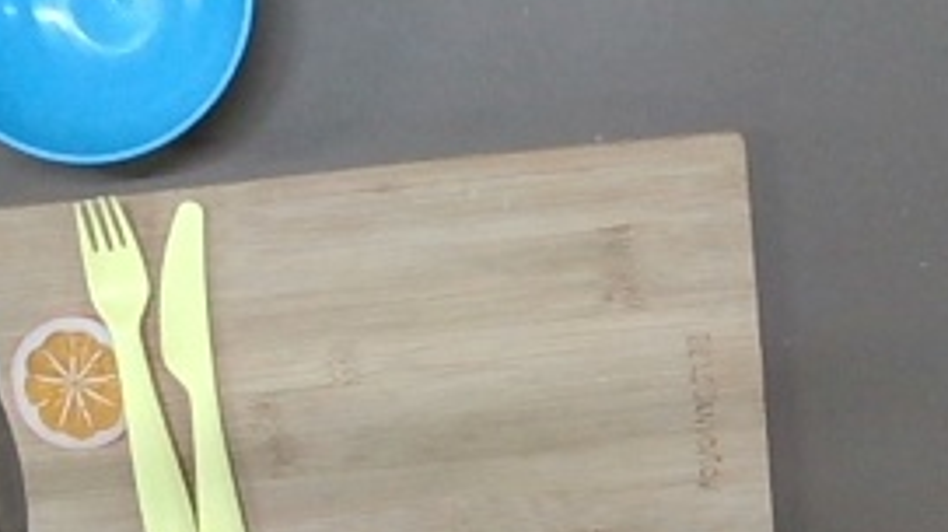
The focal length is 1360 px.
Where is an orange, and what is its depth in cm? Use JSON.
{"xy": [68, 390], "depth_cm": 58.3}
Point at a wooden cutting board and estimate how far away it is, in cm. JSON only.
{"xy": [494, 362], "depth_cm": 58.2}
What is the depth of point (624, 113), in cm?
58.2
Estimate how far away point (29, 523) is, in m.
0.594
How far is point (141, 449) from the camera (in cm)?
58.3
